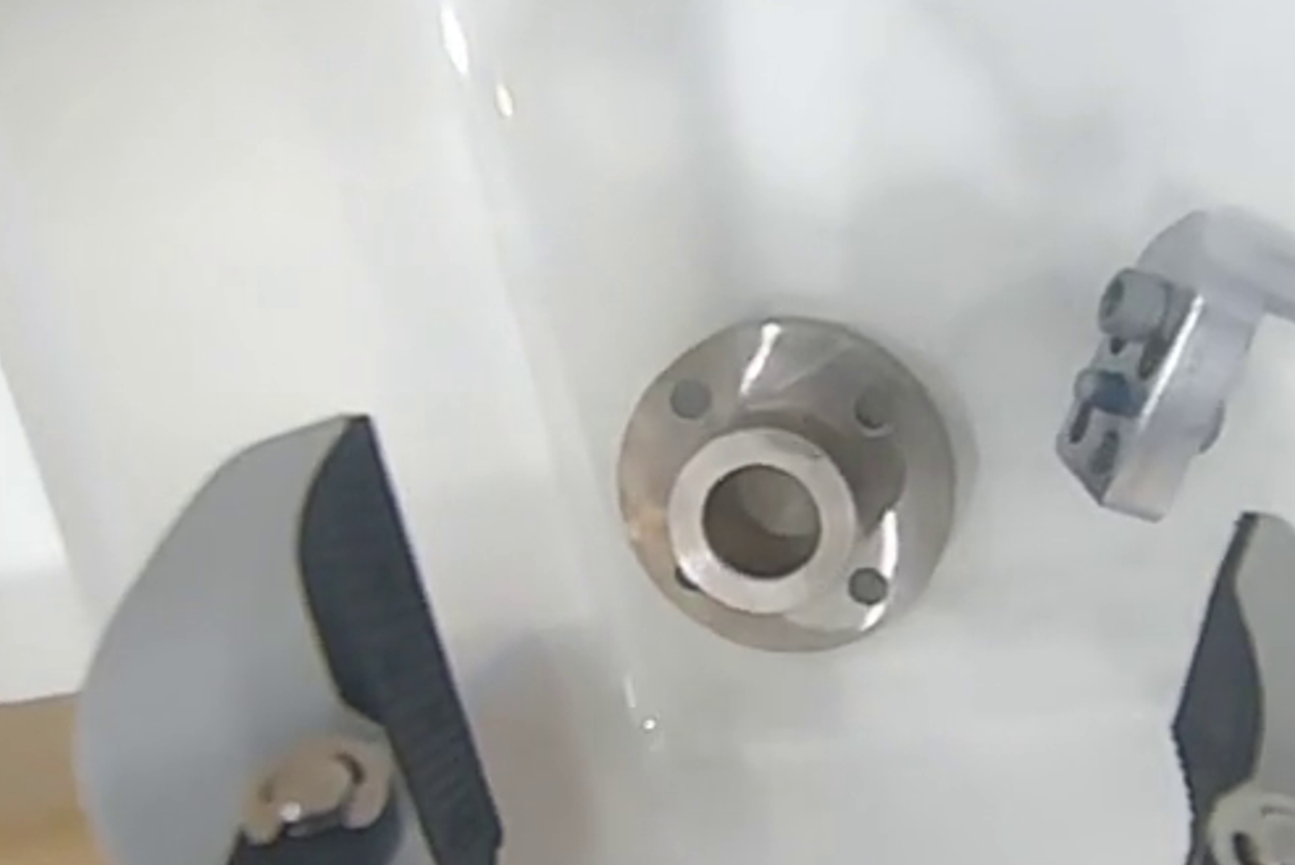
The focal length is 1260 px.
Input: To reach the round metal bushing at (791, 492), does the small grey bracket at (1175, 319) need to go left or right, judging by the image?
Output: left
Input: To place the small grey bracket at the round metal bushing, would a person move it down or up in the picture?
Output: down
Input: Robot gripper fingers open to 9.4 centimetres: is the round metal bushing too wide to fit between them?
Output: no
